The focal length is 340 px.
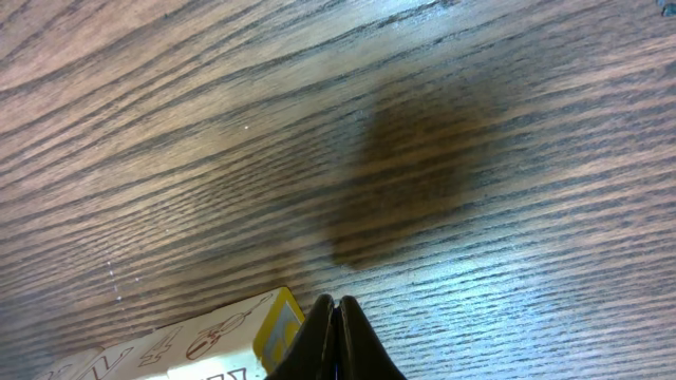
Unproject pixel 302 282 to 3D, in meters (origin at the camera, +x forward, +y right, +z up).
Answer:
(0.114, -0.011, -0.031)

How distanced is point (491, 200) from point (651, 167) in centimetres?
3.8

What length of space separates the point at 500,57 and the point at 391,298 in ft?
0.249

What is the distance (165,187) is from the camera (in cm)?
11.3

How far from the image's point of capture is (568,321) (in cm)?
10.1

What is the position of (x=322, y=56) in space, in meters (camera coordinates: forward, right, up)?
(0.093, -0.003, 0.036)

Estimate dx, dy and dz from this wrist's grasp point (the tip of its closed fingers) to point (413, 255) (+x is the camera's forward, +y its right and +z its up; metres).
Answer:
(0.010, 0.024, 0.014)

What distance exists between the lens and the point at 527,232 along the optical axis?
0.315 ft

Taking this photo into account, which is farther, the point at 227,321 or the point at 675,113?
the point at 227,321

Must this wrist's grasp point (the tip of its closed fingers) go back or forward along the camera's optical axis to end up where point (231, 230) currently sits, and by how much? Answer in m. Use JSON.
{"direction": "forward", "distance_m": 0.019}

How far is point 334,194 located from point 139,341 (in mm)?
97

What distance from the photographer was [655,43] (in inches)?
3.09

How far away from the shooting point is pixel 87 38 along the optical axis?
4.07 inches

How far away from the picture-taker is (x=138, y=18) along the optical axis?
0.099 m

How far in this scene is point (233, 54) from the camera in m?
0.097

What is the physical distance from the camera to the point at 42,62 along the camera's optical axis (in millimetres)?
108

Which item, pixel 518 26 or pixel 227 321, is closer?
pixel 518 26

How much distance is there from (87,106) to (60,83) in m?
0.011

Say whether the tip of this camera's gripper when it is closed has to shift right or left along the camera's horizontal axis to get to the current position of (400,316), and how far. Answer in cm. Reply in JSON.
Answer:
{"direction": "right", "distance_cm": 2.2}

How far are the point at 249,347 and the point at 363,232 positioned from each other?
45 mm

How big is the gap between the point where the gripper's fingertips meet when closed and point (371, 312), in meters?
0.023

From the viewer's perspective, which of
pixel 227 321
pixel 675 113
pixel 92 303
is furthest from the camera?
pixel 92 303

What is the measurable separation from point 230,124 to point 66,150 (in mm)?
63

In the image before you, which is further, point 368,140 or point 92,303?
point 92,303

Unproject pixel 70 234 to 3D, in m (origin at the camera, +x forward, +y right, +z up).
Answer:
(0.127, -0.099, -0.017)

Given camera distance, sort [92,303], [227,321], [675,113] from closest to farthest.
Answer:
[675,113] < [227,321] < [92,303]

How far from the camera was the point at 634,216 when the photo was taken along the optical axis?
0.090 meters
